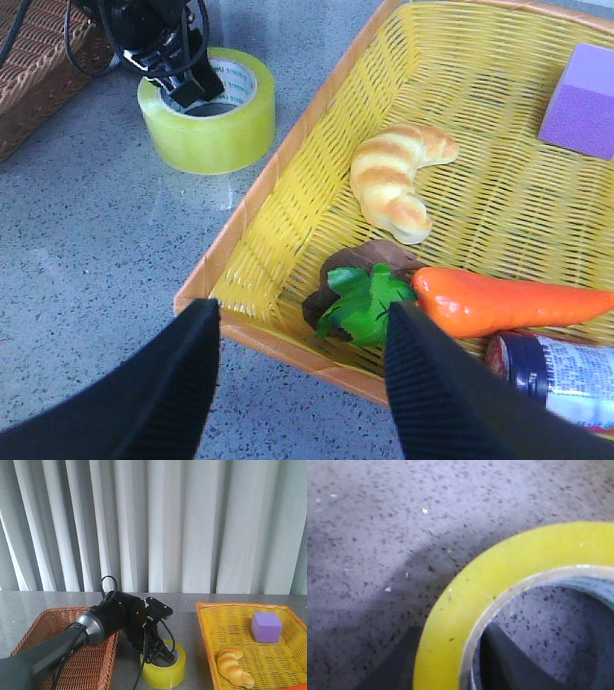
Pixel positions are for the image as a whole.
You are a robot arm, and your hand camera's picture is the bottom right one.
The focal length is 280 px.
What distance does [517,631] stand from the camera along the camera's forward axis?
0.415 ft

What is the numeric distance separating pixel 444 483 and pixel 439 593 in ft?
0.182

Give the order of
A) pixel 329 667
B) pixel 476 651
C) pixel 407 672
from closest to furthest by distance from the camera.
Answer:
pixel 407 672, pixel 476 651, pixel 329 667

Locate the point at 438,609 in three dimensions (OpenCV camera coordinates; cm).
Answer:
(-0.7, 1.1, 8.9)

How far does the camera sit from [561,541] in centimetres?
8.8

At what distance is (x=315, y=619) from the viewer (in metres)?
0.138

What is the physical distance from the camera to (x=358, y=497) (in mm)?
145

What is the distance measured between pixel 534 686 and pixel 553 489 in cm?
10.1

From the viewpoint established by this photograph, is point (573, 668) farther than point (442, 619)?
Yes

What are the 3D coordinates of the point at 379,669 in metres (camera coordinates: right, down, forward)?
(-0.022, 0.026, 0.078)

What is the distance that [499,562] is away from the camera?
89 mm

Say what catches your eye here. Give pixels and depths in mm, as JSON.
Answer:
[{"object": "yellow wall", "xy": [438, 678], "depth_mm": 84}]

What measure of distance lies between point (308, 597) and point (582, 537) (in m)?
0.125

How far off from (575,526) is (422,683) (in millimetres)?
66

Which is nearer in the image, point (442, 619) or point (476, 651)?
point (442, 619)

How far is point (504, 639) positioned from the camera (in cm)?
9.3

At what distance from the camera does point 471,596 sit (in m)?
0.088

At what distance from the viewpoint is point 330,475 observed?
0.148 m
